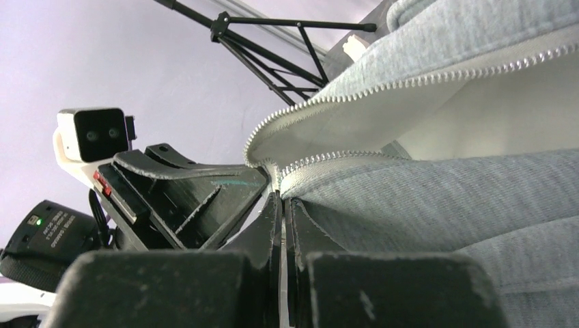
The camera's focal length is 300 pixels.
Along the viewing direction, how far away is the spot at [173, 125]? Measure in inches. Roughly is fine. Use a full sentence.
The distance from the camera to the spot at [173, 125] is 31 in.
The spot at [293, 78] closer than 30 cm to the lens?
No.
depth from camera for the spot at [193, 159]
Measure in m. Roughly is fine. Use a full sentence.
The camera sees the spot at [193, 159] at a depth of 0.80 m.
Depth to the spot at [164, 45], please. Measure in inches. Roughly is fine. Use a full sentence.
The spot at [164, 45] has a depth from the camera of 31 in.
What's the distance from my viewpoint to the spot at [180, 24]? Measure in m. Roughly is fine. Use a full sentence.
The range from the camera to the spot at [180, 24] is 0.81 m.
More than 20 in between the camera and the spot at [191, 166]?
No.
